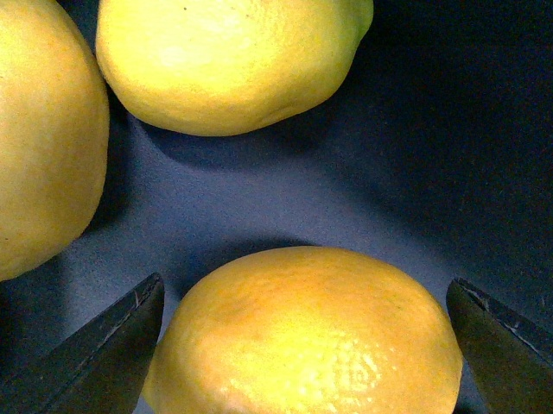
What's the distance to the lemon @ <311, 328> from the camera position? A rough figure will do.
Somewhere near 7 cm.
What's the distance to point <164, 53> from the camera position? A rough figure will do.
Somewhere near 8 cm.
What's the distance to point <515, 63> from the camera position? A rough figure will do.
Somewhere near 13 cm.
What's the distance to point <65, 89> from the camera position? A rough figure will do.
Somewhere near 8 cm.
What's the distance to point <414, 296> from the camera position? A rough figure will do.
Somewhere near 9 cm.
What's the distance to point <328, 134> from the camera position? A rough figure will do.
Somewhere near 13 cm.
